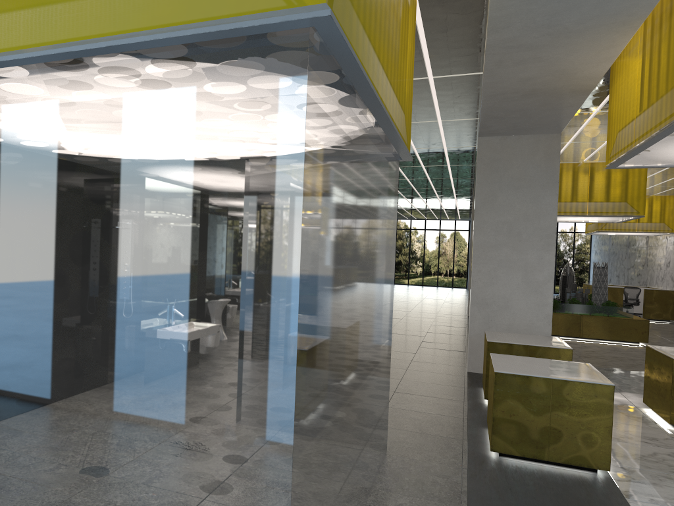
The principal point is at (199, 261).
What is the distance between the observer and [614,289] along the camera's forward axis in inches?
1059

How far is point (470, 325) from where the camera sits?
42.2 feet

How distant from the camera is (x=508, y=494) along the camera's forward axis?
623 cm

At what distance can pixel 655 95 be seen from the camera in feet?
22.0

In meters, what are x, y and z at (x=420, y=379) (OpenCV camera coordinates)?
(4.67, 2.49, 11.92)

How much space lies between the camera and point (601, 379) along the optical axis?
6982 millimetres

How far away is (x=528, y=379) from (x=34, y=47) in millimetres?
6876

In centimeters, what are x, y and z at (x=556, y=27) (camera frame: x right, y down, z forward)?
(422, -277, 664)

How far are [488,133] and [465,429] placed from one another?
6984mm

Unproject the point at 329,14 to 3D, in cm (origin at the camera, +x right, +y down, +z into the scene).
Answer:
(69, -132, 299)

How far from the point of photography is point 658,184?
901 inches

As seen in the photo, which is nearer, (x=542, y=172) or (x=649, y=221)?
(x=542, y=172)

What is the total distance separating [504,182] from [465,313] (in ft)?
51.8

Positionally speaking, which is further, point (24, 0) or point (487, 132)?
point (487, 132)

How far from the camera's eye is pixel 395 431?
27.3ft

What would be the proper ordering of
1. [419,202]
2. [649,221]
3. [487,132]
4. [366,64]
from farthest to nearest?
1. [419,202]
2. [649,221]
3. [487,132]
4. [366,64]

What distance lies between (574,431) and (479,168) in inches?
292

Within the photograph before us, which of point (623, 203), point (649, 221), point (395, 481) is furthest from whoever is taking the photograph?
point (649, 221)

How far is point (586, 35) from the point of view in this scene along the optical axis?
6854 mm

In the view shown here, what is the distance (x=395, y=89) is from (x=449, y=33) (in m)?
3.37

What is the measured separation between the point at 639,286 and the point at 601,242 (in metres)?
13.7

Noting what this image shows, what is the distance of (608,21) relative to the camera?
642 cm

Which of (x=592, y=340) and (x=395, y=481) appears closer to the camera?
(x=395, y=481)
